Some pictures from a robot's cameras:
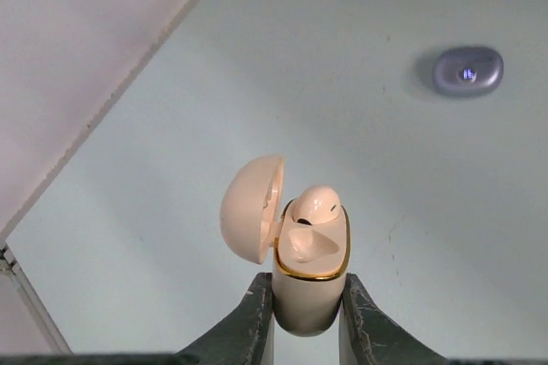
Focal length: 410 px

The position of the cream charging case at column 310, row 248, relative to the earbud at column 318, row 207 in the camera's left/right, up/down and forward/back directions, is 0.003 m to the left, 0.012 m down and 0.004 m back.
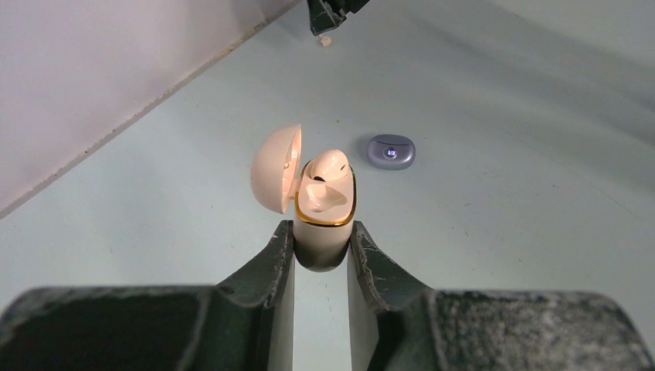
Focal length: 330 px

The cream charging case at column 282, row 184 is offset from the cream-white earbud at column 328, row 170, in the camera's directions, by 0.016 m to the left, 0.005 m down and 0.010 m back.
